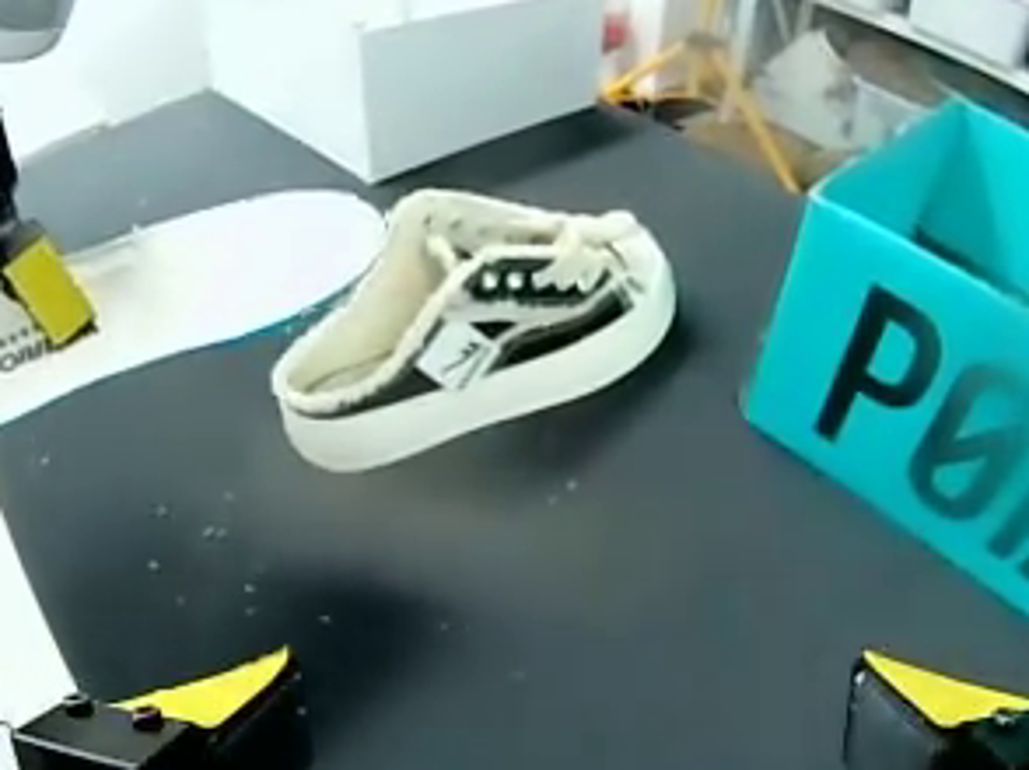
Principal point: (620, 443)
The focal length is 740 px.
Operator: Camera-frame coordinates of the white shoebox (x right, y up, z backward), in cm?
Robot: [-15.5, 29.5, -54.6]
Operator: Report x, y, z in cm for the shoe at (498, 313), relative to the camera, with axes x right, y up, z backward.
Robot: [-4.6, 5.2, -39.1]
